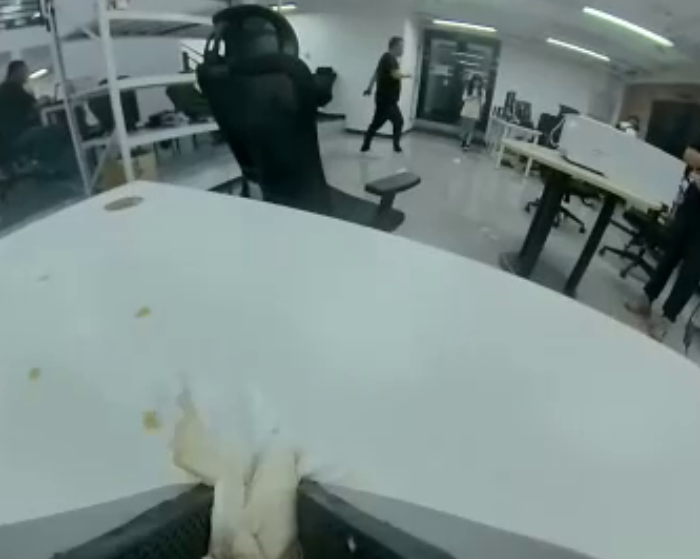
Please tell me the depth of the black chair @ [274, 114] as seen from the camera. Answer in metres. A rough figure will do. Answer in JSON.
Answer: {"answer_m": 0.76}
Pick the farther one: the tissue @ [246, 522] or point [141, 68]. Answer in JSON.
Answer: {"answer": "point [141, 68]"}
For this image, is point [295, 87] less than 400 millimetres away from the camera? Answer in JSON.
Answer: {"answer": false}
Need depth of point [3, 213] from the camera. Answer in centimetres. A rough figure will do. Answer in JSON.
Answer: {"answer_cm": 165}
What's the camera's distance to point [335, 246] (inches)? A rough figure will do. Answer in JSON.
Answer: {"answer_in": 12}
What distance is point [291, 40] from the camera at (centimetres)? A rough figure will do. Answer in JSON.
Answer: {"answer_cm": 70}
